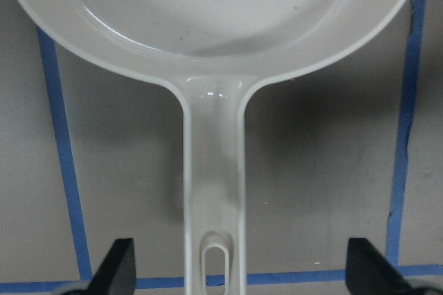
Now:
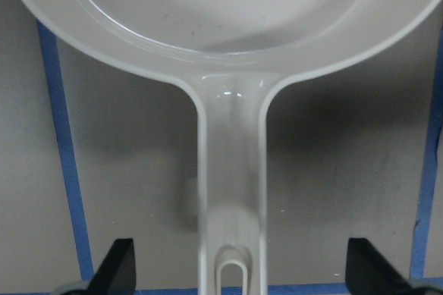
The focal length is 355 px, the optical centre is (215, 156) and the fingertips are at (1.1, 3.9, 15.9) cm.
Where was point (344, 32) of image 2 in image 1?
[318, 38]
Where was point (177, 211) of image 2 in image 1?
[167, 204]
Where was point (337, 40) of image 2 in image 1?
[312, 45]
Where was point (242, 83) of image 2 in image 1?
[223, 85]
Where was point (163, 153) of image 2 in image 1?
[154, 149]
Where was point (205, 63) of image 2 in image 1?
[190, 66]
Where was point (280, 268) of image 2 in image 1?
[264, 257]
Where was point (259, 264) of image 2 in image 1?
[239, 246]
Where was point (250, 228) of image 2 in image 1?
[232, 214]
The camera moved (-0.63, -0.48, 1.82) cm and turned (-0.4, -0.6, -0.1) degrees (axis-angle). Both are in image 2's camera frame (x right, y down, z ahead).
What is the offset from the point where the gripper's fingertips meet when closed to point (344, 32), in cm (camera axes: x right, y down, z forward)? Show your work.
Match in image 1: (318, 38)
Lens distortion: small
Without the rotation = (318, 38) rotated by (0.4, 0.6, 0.1) degrees = (323, 35)
Parallax in x = 323 - 344 = -21 px
Pixels from centre = 323 - 215 = 108 px
Depth = (focal length * move right - pixels from centre * move ahead) / parallax = (355 * (-0.63) - 108 * 1.82) / (-21) = (-223.65 - 196.56) / (-21) = -420.21 / (-21) = 20.0 cm
Right of the camera = (x - centre x) * depth / focal length = (344 - 215) * 20.0 / 355 = 7.3 cm
Down from the camera = (y - centre y) * depth / focal length = (32 - 156) * 20.0 / 355 = -7.0 cm
From the fingertips = (right, down, depth) - fingertips = (7.3, -7.0, 20.0) - (1.1, 3.9, 15.9) = (6.2, -10.9, 4.1) cm
Would the fingertips close on that exact spot? no
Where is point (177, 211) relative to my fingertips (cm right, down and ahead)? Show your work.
Match in image 1: (167, 204)
Lens distortion: small
Without the rotation = (167, 204) rotated by (0.4, 0.6, 0.1) degrees = (171, 201)
Parallax in y = 201 - 211 = -10 px
Pixels from centre = 201 - 156 = 45 px
Depth = (focal length * move down - pixels from centre * move ahead) / parallax = (355 * (-0.48) - 45 * 1.82) / (-10) = (-170.4 - 81.9) / (-10) = -252.3 / (-10) = 25.2 cm
Right of the camera = (x - centre x) * depth / focal length = (177 - 215) * 25.2 / 355 = -2.7 cm
Down from the camera = (y - centre y) * depth / focal length = (211 - 156) * 25.2 / 355 = 3.9 cm
From the fingertips = (right, down, depth) - fingertips = (-2.7, 3.9, 25.2) - (1.1, 3.9, 15.9) = (-3.8, 0.0, 9.3) cm
Would the fingertips close on that exact spot? no
